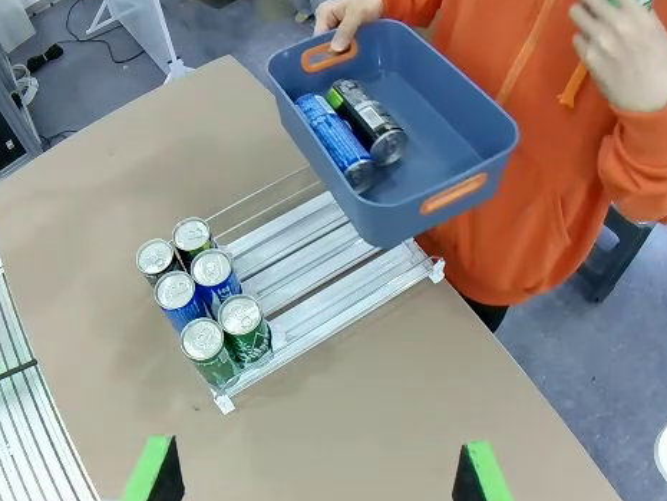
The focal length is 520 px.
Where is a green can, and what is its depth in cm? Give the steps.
Position in the image: (241, 317)
Opposite edges: (226, 338), (266, 320)
Span in the image = √((266 − 226)² + (338 − 320)²) = 44 px
Actual span ≈ 5.1 cm
Distance = focal length × actual span / span in the image = 520 × 5.1 / 44 = 60.3 cm
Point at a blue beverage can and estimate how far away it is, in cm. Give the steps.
Position in the image: (213, 266)
Opposite edges: (196, 288), (235, 274)
Span in the image = √((235 − 196)² + (288 − 274)²) = 41 px
Actual span ≈ 5.1 cm
Distance = focal length × actual span / span in the image = 520 × 5.1 / 41 = 64.7 cm
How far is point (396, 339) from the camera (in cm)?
72.7
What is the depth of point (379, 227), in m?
0.51
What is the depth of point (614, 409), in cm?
155.1
